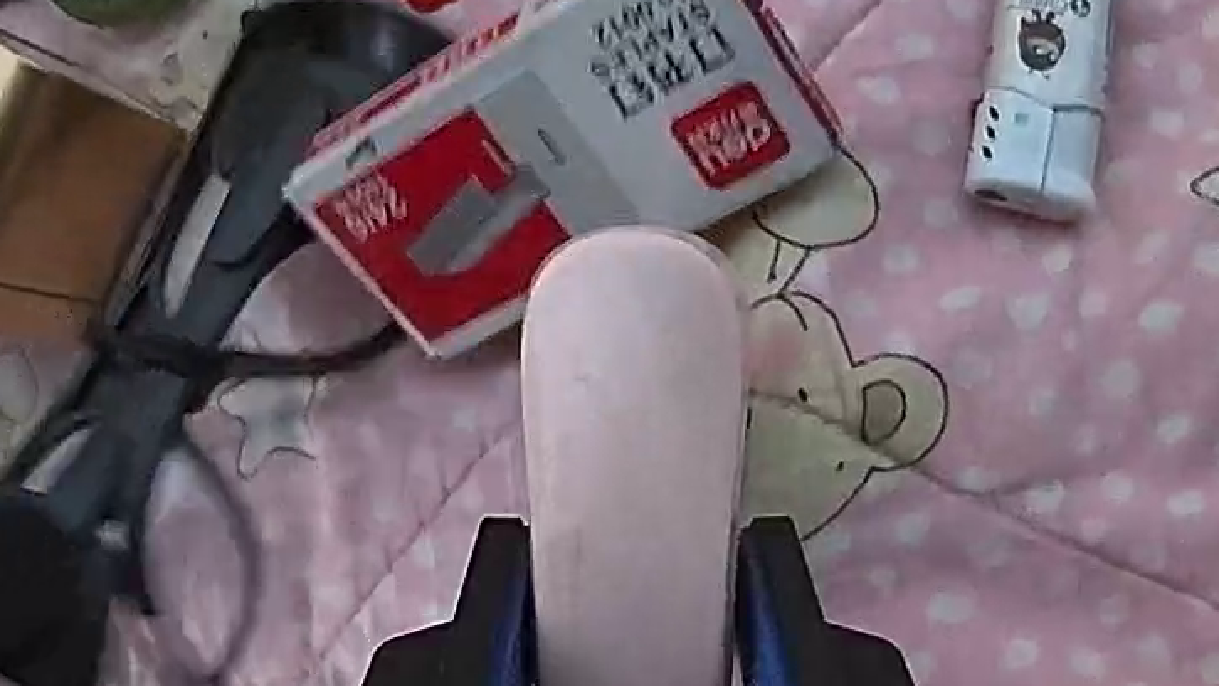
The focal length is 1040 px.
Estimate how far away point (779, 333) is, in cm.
15.7
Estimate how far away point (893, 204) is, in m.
0.16
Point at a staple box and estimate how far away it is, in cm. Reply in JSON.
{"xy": [565, 137], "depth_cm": 15.0}
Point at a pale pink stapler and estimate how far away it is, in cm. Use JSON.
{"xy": [633, 498], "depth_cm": 10.6}
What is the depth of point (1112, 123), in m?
0.15
